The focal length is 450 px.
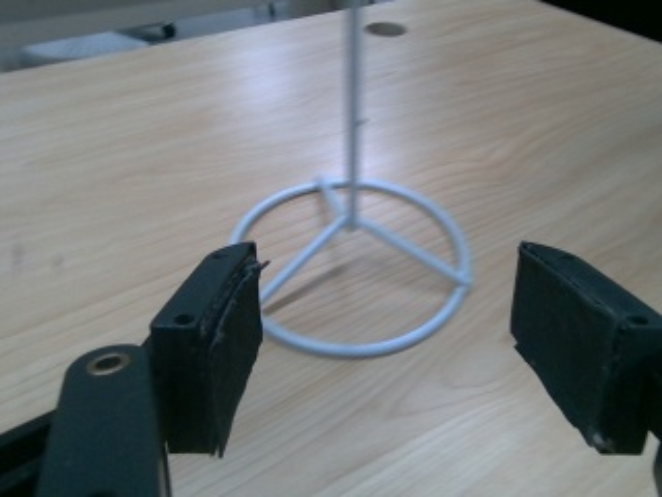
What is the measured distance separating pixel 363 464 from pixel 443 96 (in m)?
0.331

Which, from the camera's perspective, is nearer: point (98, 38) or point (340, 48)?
point (340, 48)

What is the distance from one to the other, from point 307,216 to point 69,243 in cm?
14.3

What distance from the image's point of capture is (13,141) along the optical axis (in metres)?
0.351

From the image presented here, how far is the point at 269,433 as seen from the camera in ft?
0.618

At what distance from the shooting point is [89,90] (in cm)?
41.5

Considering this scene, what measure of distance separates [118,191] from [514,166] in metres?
0.279

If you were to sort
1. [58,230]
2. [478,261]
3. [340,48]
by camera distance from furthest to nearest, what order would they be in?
[340,48]
[58,230]
[478,261]

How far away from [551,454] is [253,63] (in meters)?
0.424

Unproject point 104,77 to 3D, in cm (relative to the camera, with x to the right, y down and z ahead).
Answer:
(-21.8, -16.5, 43.5)

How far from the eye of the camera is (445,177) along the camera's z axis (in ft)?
1.036

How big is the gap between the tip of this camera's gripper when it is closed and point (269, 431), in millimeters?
109

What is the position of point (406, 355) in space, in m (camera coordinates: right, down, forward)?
(0.036, 0.051, 0.214)

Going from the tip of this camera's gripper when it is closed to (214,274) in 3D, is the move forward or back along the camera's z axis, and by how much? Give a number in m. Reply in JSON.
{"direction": "back", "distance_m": 0.028}

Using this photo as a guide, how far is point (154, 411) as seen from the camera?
0.057 metres

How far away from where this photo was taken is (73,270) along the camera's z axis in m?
0.255

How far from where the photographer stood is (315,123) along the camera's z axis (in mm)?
369

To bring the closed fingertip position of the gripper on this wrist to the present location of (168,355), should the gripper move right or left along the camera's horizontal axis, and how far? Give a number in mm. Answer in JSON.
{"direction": "left", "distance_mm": 37}

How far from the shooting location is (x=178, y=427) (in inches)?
2.85

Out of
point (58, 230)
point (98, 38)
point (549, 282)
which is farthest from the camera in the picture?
point (98, 38)

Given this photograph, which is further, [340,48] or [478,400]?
[340,48]

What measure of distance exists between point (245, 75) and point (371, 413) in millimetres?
355

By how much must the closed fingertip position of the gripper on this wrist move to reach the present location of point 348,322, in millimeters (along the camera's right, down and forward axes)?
(-3, 30, 115)

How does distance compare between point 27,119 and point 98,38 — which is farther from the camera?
point 98,38

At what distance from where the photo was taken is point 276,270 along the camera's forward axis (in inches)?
9.98

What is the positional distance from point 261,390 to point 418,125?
0.255m

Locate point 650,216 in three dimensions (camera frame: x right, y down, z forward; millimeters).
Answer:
(207, -21, 284)
